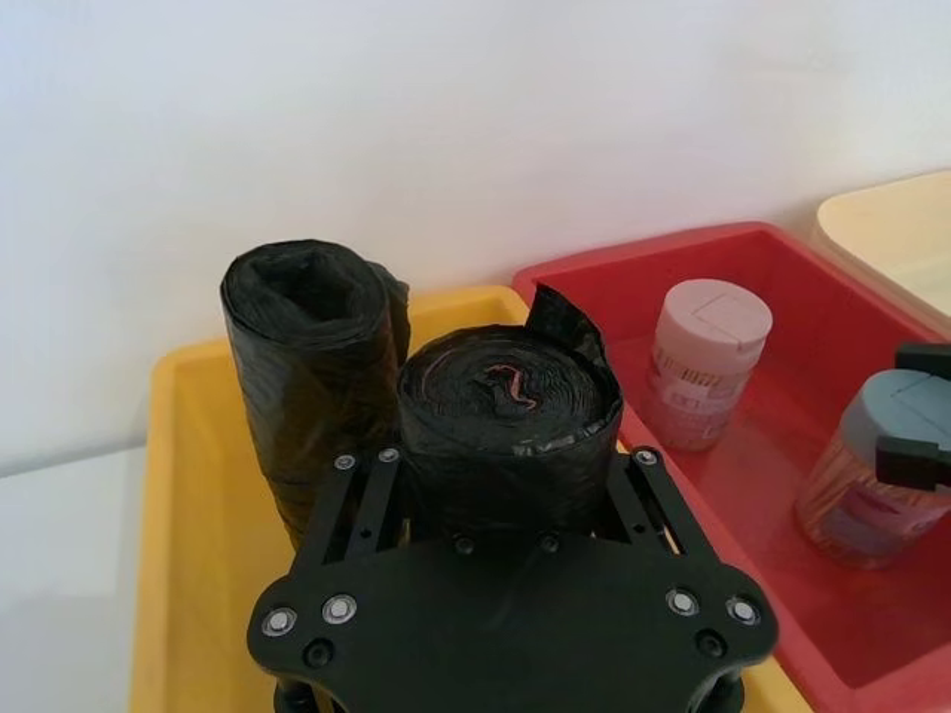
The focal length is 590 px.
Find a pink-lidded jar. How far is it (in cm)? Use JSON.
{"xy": [715, 326], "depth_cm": 28.3}
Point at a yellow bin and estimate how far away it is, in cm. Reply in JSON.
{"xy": [216, 548], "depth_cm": 25.9}
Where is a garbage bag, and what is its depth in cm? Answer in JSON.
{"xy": [510, 409], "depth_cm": 12.9}
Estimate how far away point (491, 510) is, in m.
0.13
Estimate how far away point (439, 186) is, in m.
0.28
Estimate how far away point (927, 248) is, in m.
0.45
